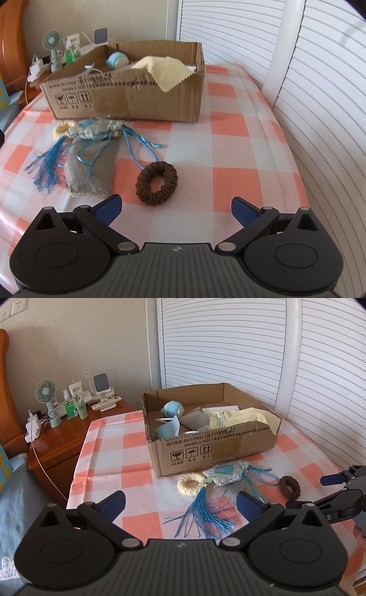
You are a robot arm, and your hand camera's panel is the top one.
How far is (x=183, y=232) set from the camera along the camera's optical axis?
0.465 feet

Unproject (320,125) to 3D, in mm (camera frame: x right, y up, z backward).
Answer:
(259, 59, -229)

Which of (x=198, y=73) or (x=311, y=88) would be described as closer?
(x=198, y=73)

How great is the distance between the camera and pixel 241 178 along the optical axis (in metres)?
0.181

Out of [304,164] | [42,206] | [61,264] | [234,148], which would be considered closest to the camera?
[61,264]

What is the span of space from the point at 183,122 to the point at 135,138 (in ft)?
0.236

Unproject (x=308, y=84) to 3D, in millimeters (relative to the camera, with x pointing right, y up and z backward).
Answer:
(242, 136, -229)

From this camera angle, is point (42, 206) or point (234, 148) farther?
point (234, 148)

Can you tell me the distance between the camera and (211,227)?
0.145 metres

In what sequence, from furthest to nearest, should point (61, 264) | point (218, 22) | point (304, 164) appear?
point (218, 22), point (304, 164), point (61, 264)

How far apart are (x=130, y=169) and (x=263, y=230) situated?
15.1 centimetres

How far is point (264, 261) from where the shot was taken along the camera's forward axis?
4.9 cm

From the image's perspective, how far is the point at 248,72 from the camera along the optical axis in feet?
1.396

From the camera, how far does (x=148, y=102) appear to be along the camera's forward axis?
0.697 feet

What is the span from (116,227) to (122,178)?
5.4 centimetres

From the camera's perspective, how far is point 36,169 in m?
0.175

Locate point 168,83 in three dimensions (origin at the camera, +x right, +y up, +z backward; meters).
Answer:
(-0.011, 0.079, -0.170)

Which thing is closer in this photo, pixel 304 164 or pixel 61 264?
pixel 61 264

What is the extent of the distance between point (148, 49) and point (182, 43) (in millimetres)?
84

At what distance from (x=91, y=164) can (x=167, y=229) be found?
0.341ft

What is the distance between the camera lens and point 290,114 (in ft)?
0.971

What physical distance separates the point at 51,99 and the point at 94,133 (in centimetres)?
12.0

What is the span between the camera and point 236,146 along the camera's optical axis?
0.698 ft
